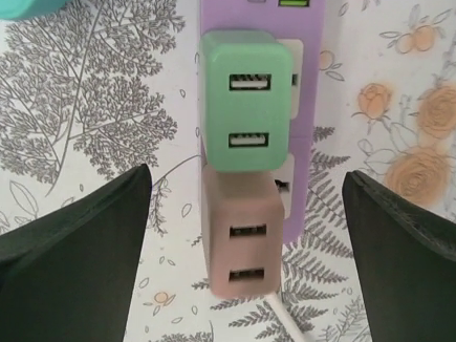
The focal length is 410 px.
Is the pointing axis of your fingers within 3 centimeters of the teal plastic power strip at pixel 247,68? No
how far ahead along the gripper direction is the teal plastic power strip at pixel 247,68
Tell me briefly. Roughly 0.7 centimeters.
